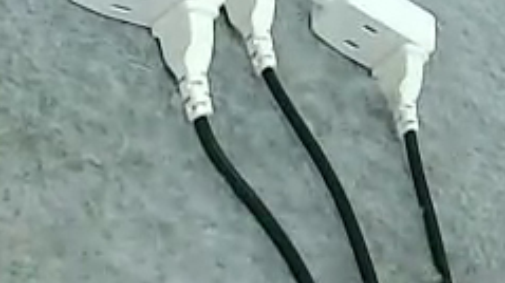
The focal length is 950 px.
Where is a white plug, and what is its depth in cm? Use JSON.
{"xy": [362, 20], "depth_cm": 40.1}
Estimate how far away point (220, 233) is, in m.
0.30
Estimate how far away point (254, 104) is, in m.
0.35
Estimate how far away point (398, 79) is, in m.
0.41
